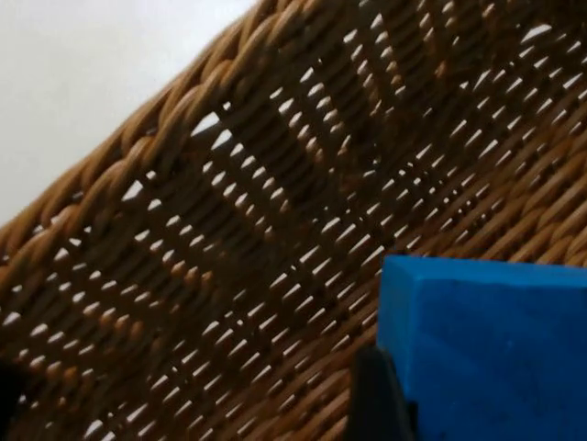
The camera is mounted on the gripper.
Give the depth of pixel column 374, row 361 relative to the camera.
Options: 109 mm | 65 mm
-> 109 mm
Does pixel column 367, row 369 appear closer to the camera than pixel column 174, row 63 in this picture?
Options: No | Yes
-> Yes
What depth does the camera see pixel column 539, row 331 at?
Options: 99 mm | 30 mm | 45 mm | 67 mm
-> 99 mm
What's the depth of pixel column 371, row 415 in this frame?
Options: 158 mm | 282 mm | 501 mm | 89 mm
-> 89 mm
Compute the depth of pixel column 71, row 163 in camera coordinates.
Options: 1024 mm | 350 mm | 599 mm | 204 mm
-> 350 mm
